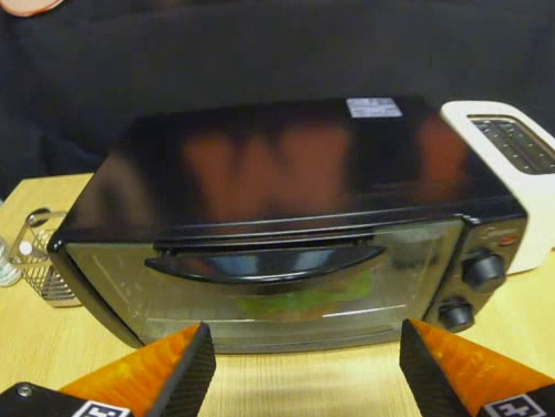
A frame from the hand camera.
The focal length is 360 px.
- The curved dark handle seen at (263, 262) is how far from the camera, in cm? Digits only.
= 20.0
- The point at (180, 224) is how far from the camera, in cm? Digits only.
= 21.5
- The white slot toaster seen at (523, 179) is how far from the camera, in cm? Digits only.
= 28.5
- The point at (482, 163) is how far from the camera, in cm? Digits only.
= 24.4
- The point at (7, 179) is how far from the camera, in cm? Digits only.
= 78.2
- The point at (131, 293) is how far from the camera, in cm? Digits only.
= 24.6
